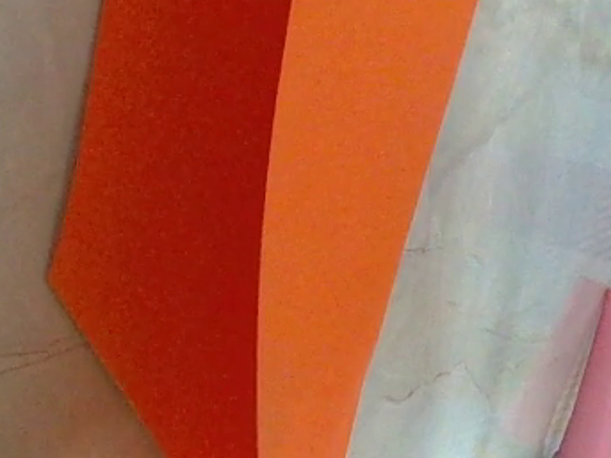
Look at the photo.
The direct distance between the sheet located at (230, 180) and point (170, 132) works out to 9 mm.
The distance from the camera to the sheet located at (230, 180) comes out to 75 mm.
Subtracting the depth of point (32, 180) from that of point (396, 332) gives 112 mm.
Point (104, 298) lies at roughly 85 mm from the camera.
The real-world distance between point (104, 298) and point (32, 180) is approximately 17 mm.
In the comparison between point (578, 309) and point (170, 132), the closer to the camera is point (170, 132).
